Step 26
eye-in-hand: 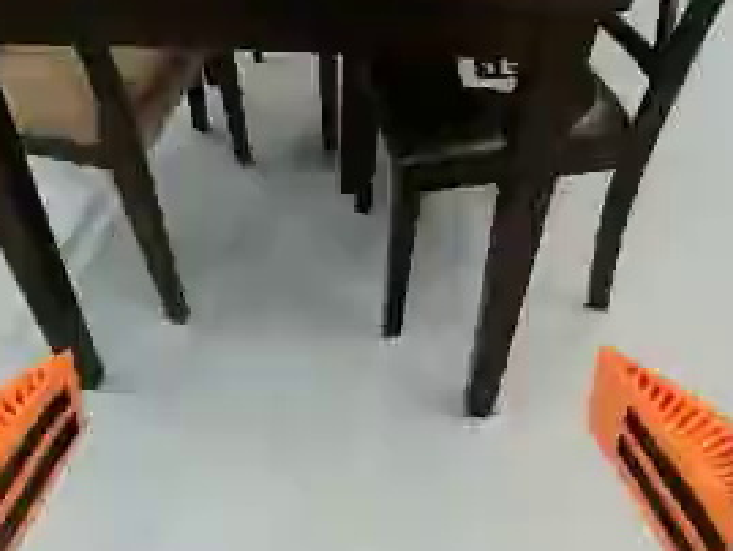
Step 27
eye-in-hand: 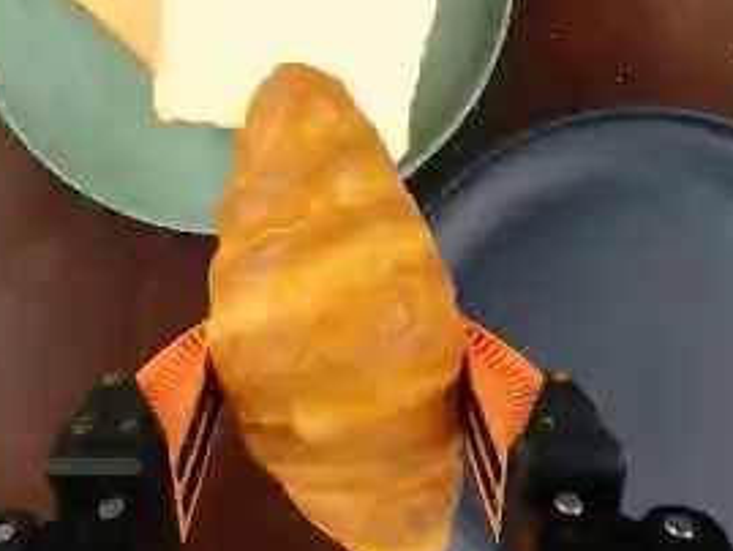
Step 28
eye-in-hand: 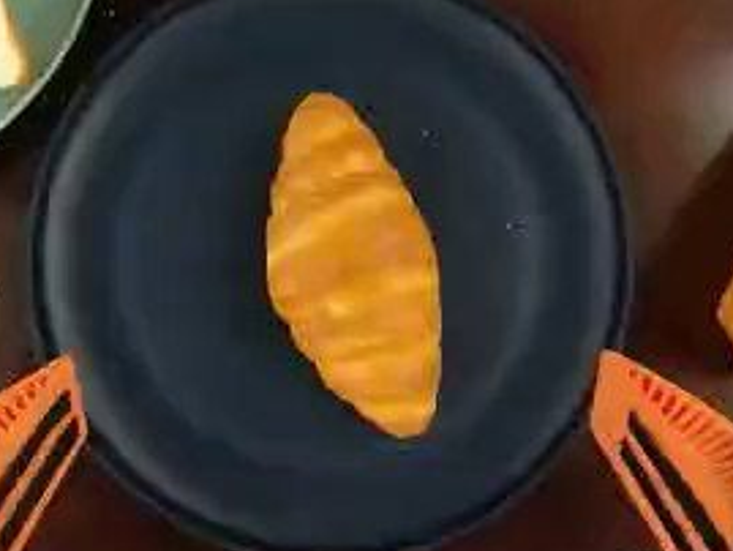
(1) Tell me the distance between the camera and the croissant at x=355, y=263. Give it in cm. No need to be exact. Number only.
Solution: 25
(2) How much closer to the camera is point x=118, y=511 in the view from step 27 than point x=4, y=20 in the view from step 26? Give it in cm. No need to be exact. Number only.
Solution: 52
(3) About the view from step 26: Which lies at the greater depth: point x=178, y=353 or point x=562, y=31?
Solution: point x=178, y=353
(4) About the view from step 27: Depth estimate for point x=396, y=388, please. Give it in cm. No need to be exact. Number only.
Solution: 15
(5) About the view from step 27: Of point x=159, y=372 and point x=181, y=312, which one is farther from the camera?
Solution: point x=181, y=312
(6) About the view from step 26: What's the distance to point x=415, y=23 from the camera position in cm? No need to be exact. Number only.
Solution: 63
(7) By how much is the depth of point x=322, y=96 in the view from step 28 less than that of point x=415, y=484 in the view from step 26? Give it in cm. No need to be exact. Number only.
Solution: 78
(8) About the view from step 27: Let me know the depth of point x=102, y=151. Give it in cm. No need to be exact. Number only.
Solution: 30
